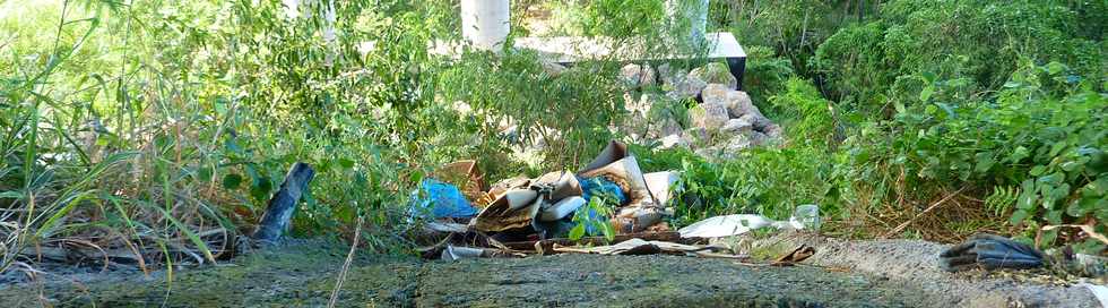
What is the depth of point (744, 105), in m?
11.48
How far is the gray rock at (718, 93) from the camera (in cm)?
1157.4
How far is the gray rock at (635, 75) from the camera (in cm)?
848.4
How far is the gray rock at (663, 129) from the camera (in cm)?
967.2
